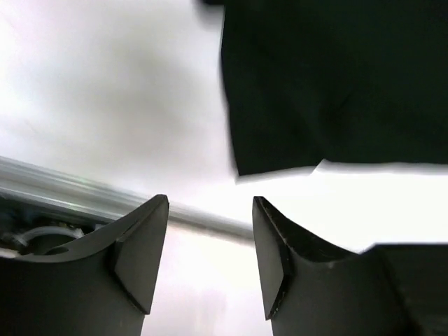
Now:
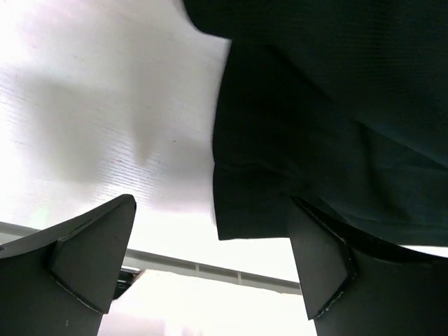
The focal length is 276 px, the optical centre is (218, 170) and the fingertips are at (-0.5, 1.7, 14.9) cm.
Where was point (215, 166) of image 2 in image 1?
[230, 108]
